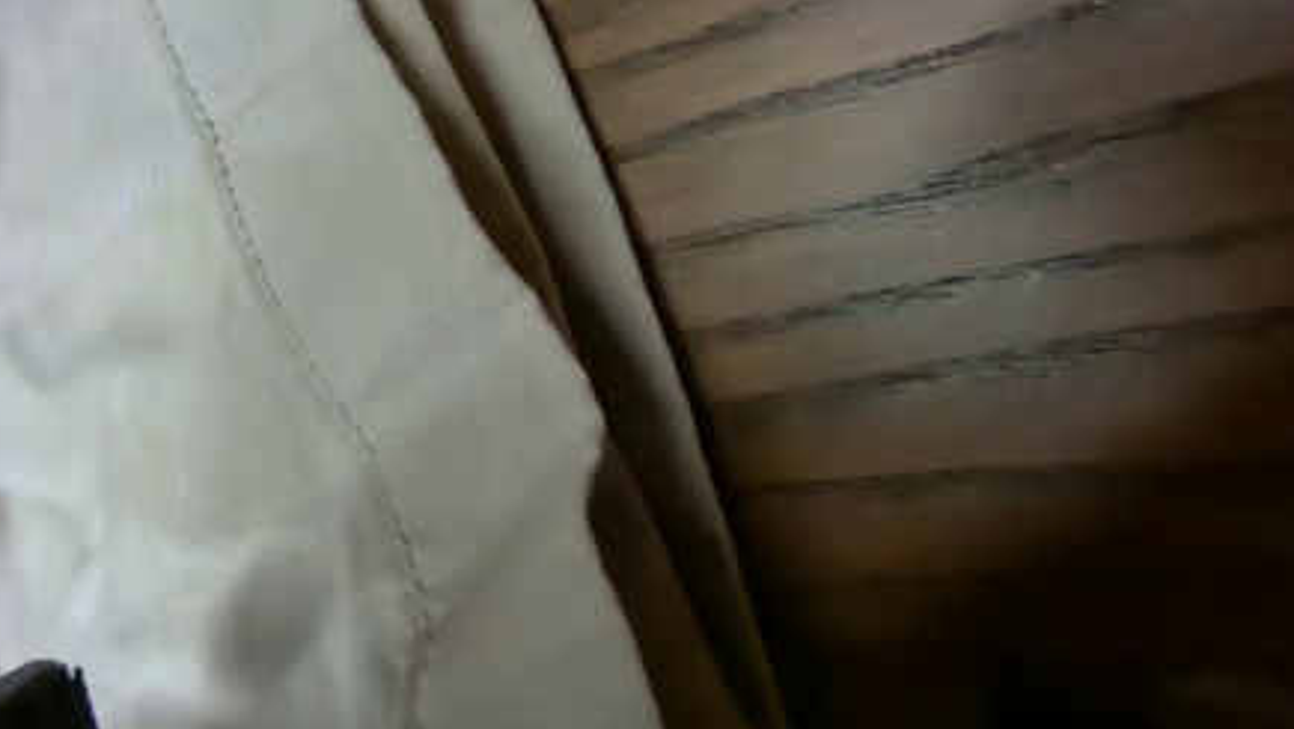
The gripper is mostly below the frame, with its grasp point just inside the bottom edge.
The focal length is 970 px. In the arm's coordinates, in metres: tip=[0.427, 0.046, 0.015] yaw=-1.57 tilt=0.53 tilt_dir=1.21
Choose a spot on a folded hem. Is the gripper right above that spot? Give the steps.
Folded hem: pixel (652, 546)
Spot straight below the gripper: (624, 621)
Error right in the image ≈ 0.002 m
Error up in the image ≈ 0.009 m
Image right, in the arm's axes = (cos(yaw), sin(yaw)) = (cos(-1.57), sin(-1.57)) = (0.001, -1.000)
Image up, in the arm's axes = (-sin(yaw), cos(yaw)) = (1.000, 0.001)
Move = error right × image right + error up × image up = 0.002 × (0.001, -1.000) + 0.009 × (1.000, 0.001) = (0.009, -0.002) m
Target = tip + move = (0.427, 0.046) + (0.009, -0.002) = (0.436, 0.044) m
Distance to move = √(0.009² + (-0.002)²) = 0.009 m
Lined up (within 0.02 m)? 0.009 < 0.02, so yes
